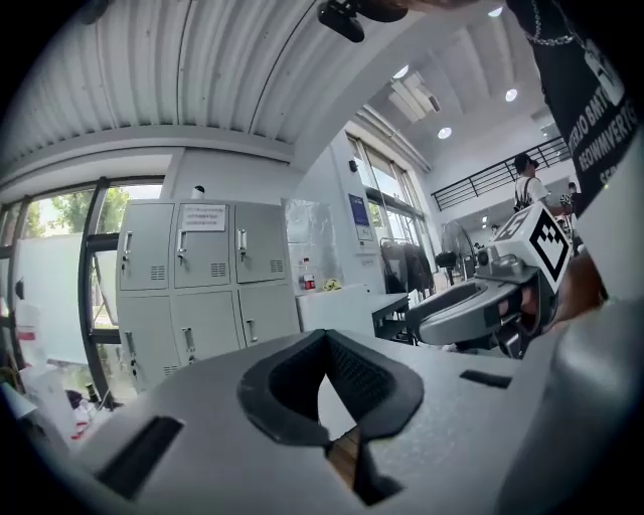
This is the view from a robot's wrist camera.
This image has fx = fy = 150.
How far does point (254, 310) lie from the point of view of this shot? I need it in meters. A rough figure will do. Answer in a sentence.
The range from the camera to point (254, 310) is 0.69 m.
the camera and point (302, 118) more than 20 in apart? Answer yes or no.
Yes.
